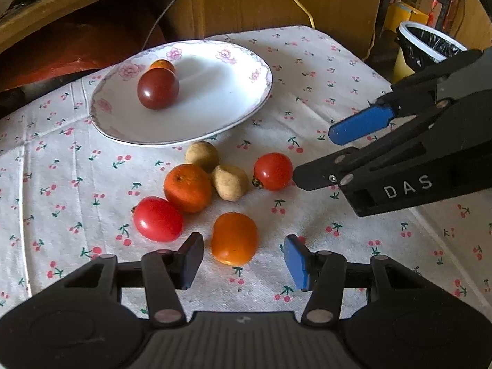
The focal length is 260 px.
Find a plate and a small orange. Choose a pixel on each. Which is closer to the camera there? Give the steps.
Plate: at (224, 81), depth ≈ 27.0 cm
Small orange: at (188, 189), depth ≈ 16.8 cm
Comparison: 16.8 < 27.0
Closer: small orange
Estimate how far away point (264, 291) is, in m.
0.151
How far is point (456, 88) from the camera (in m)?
0.094
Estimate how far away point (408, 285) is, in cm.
6.8
